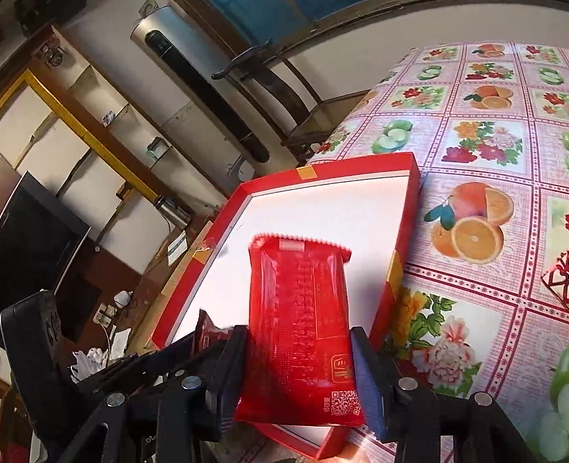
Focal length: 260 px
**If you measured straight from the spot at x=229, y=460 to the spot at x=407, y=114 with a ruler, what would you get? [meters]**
0.464 m

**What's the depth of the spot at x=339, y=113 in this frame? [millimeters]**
1205 mm

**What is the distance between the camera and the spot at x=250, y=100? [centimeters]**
119.4 cm

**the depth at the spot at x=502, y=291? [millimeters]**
132 mm

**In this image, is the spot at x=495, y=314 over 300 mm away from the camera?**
No

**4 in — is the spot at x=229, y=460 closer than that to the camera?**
No

